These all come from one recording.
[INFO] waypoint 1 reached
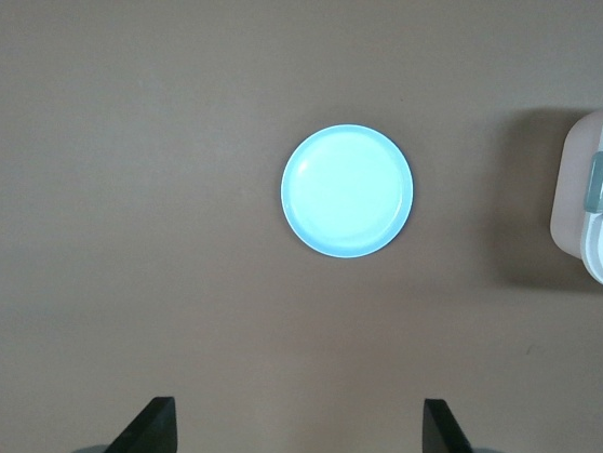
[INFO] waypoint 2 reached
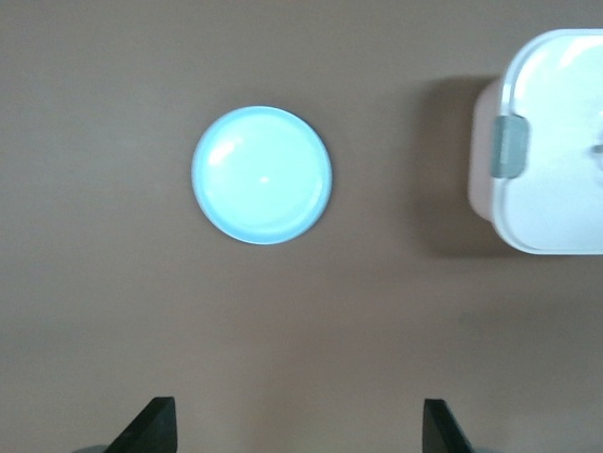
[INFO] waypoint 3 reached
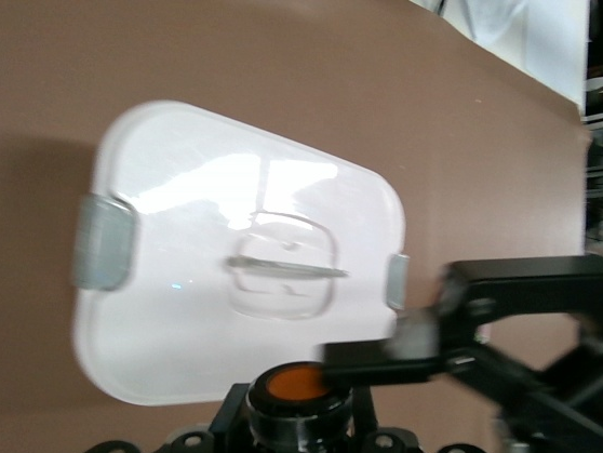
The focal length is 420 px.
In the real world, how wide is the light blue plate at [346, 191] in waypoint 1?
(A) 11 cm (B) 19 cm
(B) 19 cm
